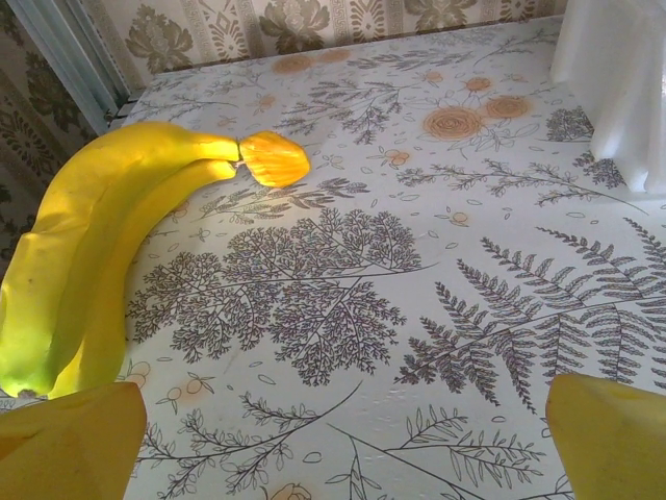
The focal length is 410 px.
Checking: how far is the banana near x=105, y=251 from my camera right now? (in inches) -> 7.6 inches.
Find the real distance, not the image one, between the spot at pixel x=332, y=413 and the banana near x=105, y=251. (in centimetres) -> 13.1 centimetres.
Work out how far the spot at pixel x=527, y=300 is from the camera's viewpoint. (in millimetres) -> 183 millimetres.
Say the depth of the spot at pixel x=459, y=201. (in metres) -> 0.231 metres.
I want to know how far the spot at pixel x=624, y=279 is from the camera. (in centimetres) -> 18.2 centimetres.
